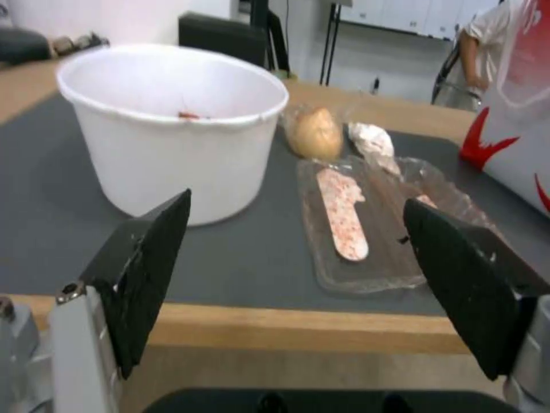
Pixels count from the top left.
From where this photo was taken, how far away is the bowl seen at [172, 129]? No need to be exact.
22 centimeters.
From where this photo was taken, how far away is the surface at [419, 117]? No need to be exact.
72 centimeters.
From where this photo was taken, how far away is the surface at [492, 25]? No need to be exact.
171 centimeters.
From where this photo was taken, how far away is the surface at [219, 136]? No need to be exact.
24 centimeters.
